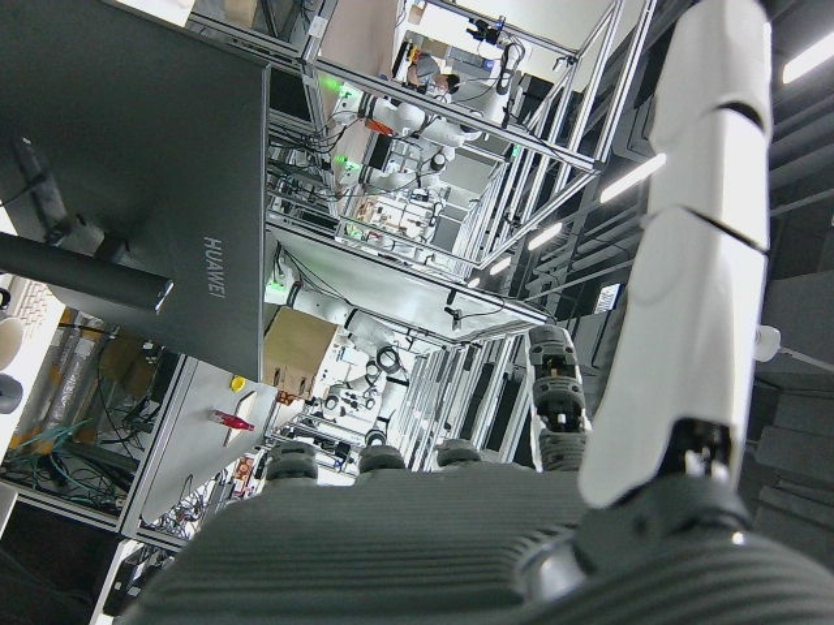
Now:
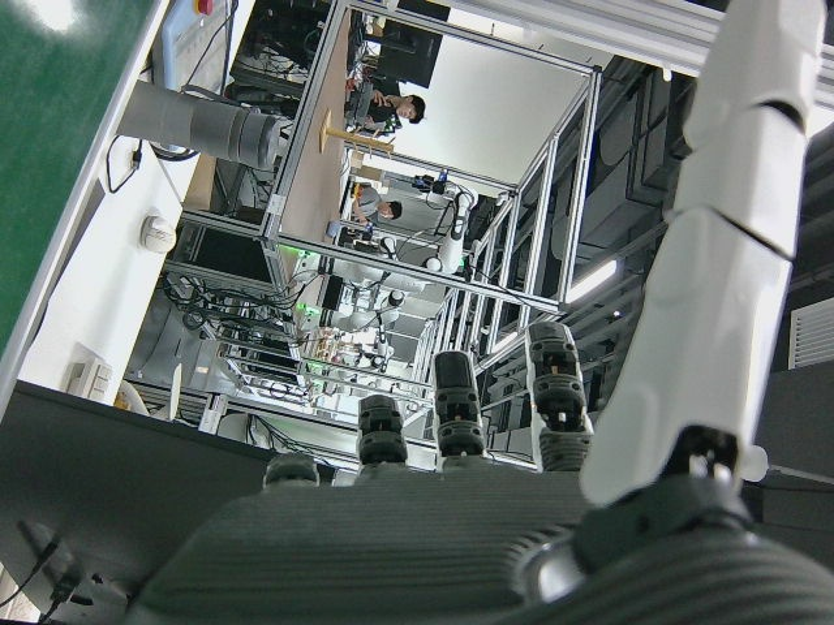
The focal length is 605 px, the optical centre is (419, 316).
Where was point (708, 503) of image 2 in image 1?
on the gripper
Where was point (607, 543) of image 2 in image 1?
on the gripper
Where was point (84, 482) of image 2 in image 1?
[56, 80]
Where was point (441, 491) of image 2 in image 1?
on the gripper
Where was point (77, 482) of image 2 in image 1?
[51, 80]
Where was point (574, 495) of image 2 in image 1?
on the gripper
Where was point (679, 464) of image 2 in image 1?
on the gripper
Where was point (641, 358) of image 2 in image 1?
on the gripper
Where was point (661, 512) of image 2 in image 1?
on the gripper
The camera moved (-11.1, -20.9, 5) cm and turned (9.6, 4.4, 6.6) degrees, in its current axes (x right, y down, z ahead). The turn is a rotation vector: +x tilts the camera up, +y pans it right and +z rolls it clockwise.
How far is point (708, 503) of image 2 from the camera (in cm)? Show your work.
In image 1: it moves with the camera, so can't triangulate
Estimated depth ≈ 8.9 cm
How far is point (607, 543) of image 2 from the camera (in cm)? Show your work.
In image 1: it moves with the camera, so can't triangulate
Estimated depth ≈ 10.0 cm
